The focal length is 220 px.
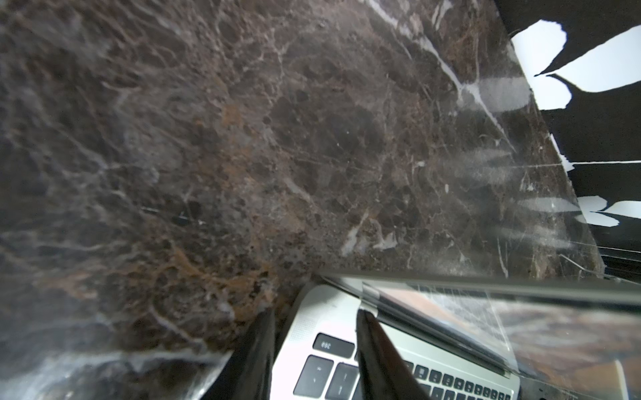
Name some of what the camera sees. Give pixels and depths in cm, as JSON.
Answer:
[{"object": "esc key", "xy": [332, 345], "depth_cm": 10.6}]

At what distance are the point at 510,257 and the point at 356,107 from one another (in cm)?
25.8

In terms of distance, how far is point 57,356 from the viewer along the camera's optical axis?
65mm

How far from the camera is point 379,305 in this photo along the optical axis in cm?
12.0

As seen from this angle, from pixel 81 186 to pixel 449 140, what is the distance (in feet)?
0.679

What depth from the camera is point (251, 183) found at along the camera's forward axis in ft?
0.304

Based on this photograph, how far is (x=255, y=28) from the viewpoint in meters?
0.092

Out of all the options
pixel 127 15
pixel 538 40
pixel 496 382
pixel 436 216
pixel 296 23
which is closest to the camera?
pixel 127 15

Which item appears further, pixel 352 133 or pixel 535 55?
pixel 535 55

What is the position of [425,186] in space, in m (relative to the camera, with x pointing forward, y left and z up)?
(0.158, -0.078, 0.005)

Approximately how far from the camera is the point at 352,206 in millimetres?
122

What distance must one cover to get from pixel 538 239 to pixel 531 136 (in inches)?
5.12

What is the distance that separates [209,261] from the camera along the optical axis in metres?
0.085

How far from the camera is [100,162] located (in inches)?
2.69

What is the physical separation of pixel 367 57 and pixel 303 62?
0.043 m

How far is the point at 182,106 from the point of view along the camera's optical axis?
7.9cm

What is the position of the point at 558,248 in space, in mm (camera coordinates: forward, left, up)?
(357, -388, -81)

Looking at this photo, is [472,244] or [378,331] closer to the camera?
[378,331]
